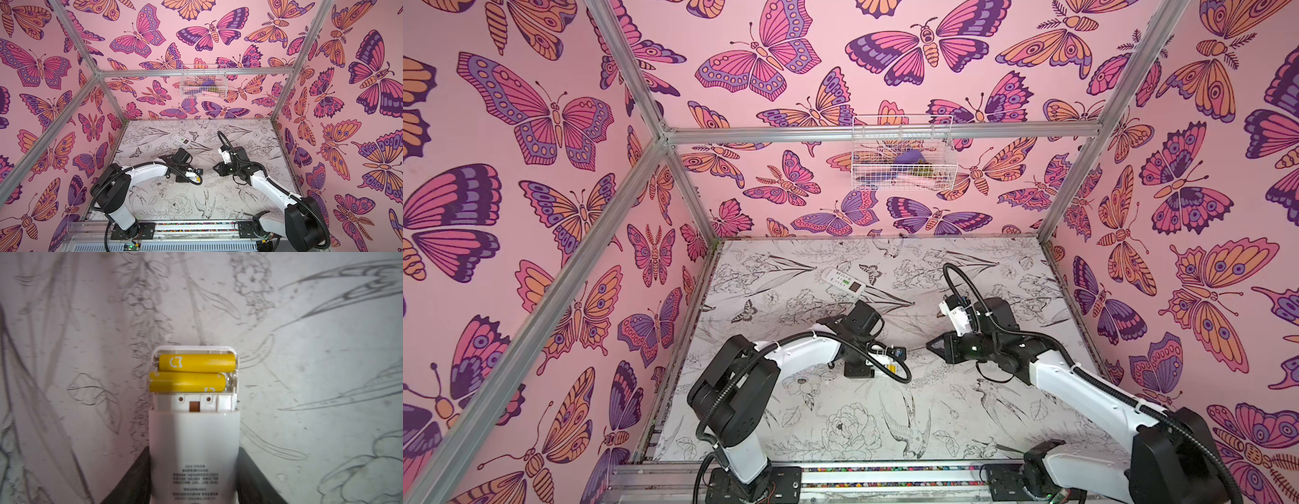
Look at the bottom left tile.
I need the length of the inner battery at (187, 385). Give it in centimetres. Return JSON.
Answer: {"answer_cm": 4.2}
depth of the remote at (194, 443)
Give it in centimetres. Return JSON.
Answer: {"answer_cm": 7.9}
